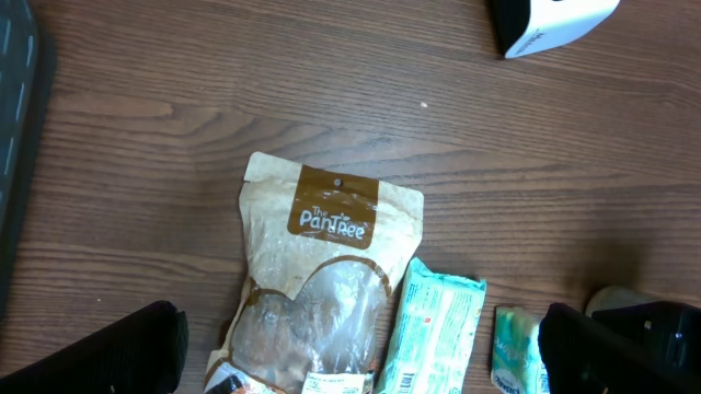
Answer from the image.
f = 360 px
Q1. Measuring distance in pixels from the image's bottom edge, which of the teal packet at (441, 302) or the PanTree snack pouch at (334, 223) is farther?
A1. the PanTree snack pouch

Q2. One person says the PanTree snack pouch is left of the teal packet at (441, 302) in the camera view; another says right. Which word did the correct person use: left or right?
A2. left

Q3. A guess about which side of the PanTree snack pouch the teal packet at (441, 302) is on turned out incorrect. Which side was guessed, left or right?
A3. left

